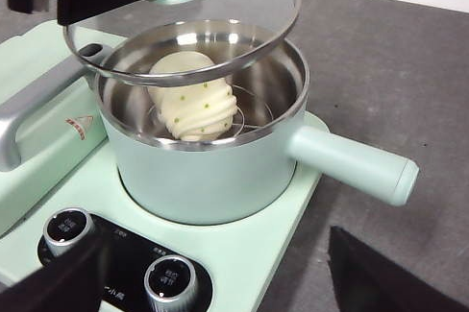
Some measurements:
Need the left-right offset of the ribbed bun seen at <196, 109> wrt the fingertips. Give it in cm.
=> 1.6 centimetres to the left
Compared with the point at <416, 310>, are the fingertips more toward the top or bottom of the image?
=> Top
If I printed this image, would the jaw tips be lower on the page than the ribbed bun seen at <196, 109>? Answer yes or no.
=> Yes
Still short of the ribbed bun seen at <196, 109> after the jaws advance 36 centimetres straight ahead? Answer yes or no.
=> No
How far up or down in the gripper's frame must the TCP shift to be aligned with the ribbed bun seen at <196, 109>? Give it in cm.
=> 2.3 centimetres down
